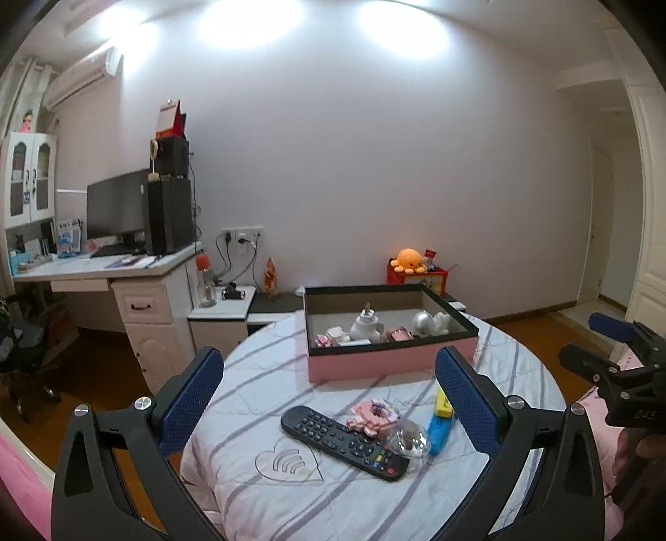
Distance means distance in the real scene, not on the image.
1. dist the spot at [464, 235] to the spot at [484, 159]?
That's roughly 0.588 m.
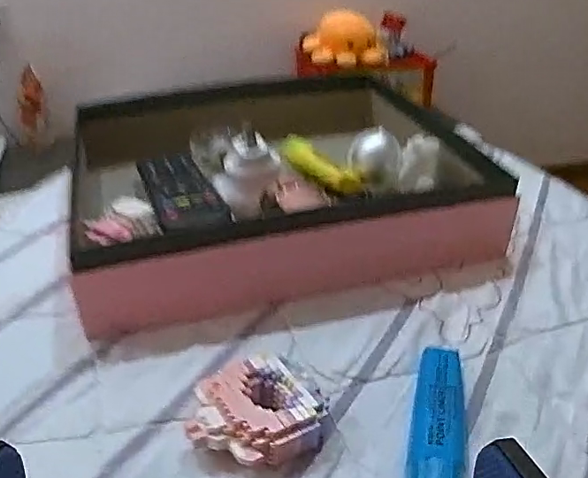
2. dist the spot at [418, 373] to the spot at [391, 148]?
That's roughly 0.190 m.
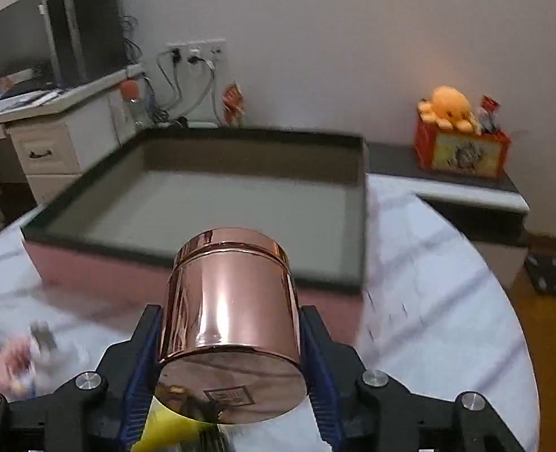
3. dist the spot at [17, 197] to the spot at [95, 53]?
That's roughly 1.405 m.
